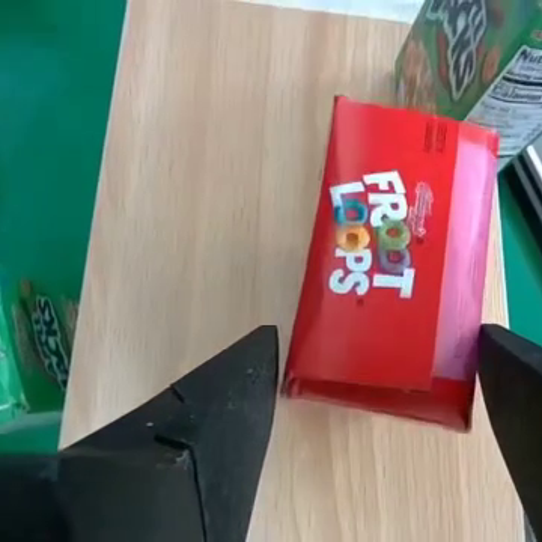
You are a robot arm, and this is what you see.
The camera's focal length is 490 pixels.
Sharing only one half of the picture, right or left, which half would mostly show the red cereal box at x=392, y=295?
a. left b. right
b.

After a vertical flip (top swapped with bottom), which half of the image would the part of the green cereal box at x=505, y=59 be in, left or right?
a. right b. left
a.

